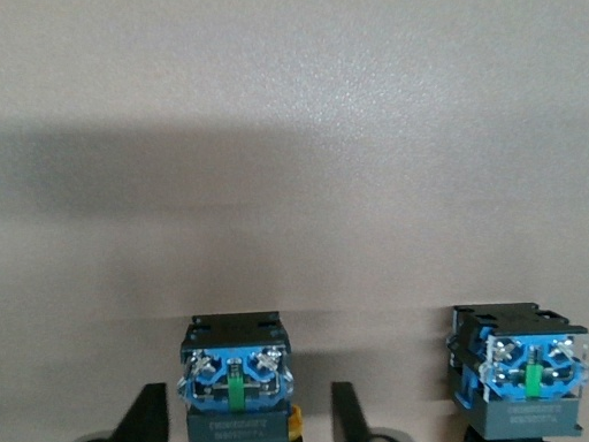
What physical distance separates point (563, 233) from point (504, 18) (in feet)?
0.252

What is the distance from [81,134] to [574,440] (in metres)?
0.221

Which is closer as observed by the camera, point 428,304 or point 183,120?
point 183,120

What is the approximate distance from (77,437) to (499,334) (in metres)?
0.154

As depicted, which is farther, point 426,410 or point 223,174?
point 426,410

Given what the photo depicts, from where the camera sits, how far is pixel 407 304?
162mm

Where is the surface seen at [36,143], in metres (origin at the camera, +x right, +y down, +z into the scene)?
(-0.082, -0.025, 0.139)

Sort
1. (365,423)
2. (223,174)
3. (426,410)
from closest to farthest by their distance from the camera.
(365,423) < (223,174) < (426,410)

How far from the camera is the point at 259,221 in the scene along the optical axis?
0.151 m

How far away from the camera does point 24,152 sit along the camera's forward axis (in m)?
0.139

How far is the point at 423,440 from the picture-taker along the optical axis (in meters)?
0.174

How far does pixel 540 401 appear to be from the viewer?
0.143m

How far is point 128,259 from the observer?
0.489ft

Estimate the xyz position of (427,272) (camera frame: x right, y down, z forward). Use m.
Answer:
(0.047, 0.018, 0.161)

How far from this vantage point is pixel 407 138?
0.151 meters

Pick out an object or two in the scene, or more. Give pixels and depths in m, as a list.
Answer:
- button (236, 395): 0.132 m

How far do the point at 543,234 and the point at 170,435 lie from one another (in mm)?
156

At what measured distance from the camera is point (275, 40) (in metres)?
0.141
